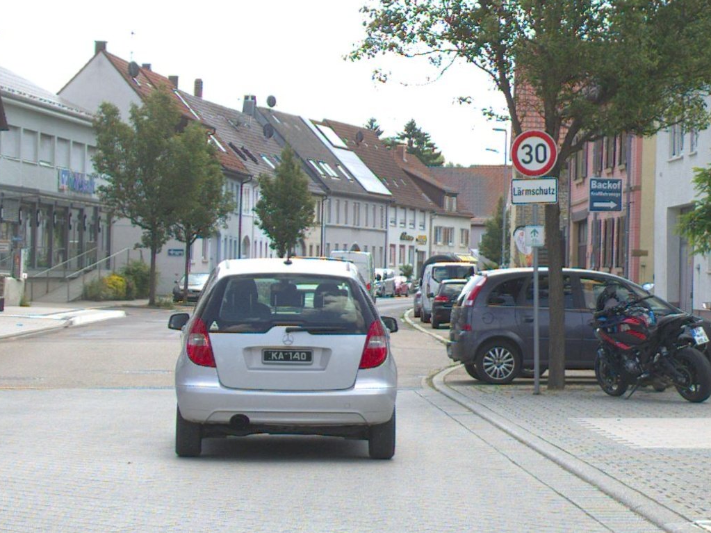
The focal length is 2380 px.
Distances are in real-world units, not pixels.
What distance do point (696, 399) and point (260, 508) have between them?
13216mm

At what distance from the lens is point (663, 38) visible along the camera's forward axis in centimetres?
2801

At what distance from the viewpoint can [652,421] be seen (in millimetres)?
23547

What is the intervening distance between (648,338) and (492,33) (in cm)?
470

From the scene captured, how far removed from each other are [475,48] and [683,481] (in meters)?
15.5

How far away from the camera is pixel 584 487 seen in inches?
649

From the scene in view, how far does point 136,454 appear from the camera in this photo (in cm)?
1895

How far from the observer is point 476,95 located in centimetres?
3148

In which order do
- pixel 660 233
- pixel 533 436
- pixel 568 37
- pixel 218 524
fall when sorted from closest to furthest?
pixel 218 524 → pixel 533 436 → pixel 568 37 → pixel 660 233

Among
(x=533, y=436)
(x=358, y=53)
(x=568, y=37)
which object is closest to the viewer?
(x=533, y=436)

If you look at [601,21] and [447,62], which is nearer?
[601,21]

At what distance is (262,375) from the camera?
59.6 feet

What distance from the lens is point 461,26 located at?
30468 mm

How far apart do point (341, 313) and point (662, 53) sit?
1087 cm

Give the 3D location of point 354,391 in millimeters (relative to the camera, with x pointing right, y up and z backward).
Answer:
(-5, -954, -18244)

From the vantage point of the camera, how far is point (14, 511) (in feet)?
47.0

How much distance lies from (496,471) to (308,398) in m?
1.54

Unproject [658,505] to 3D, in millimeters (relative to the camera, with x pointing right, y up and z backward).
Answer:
(1893, -1485, -14821)

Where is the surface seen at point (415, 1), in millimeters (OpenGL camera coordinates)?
(761, 3304, -29993)

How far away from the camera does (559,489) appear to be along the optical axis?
53.6 feet

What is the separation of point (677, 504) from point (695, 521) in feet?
3.32

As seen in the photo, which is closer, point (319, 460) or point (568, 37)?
point (319, 460)
